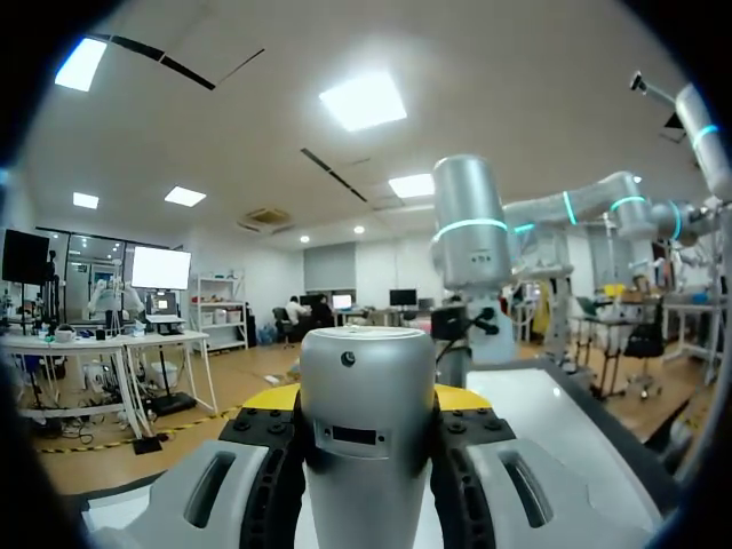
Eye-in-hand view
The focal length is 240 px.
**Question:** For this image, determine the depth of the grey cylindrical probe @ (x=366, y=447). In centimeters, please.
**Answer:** 6.6 centimeters

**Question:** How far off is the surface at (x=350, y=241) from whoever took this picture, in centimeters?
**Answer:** 562.0 centimeters

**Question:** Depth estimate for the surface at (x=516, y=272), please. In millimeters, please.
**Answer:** 1414 millimeters

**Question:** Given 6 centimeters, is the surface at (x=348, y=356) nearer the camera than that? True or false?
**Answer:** False

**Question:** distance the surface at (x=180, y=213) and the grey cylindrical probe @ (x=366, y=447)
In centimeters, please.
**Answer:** 487.0 centimeters

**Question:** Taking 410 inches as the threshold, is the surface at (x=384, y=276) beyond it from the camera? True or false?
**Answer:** False

